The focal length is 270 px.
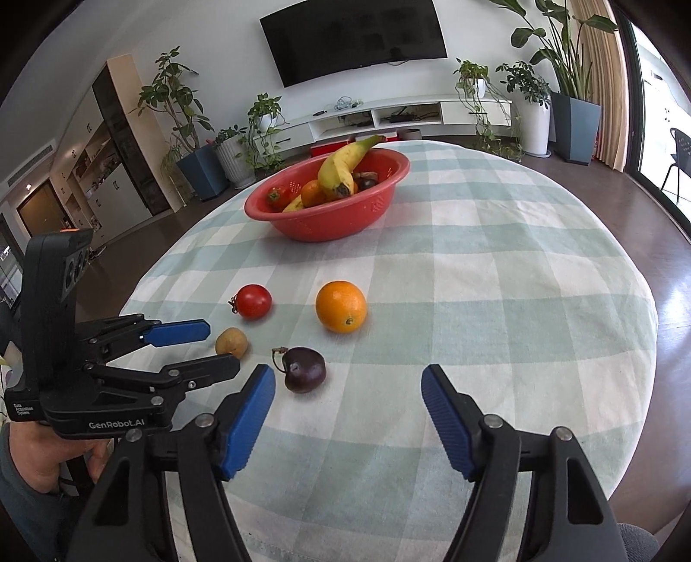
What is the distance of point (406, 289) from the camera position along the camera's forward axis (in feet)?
0.675

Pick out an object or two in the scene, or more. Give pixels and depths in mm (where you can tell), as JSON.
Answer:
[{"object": "orange", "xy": [340, 306], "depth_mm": 175}, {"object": "low white shelf", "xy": [388, 115], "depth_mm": 1716}, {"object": "cherry", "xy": [304, 369], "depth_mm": 156}, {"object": "TV", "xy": [354, 36]}]

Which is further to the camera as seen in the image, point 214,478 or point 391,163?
point 391,163

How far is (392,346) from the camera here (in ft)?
0.576

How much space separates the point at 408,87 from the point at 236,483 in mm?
2378

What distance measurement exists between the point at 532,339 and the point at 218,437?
183 mm

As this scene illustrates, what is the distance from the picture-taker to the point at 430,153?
41.5 cm

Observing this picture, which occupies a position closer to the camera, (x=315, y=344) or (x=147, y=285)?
(x=315, y=344)

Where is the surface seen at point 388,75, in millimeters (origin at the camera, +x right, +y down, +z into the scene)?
(333, -1774, 1518)

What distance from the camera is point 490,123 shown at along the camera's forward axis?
1.337 metres

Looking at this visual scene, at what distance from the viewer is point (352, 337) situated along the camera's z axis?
0.189 meters

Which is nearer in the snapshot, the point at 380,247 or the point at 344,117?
the point at 380,247

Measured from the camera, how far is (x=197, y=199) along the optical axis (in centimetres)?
254.6

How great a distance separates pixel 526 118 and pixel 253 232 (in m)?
2.025

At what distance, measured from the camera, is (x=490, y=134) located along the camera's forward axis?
1355 mm

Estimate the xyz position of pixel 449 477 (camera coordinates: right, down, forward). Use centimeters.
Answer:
(5.3, 9.2, 10.7)

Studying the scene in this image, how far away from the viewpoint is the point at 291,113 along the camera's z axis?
1863mm

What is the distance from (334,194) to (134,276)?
2.372 meters
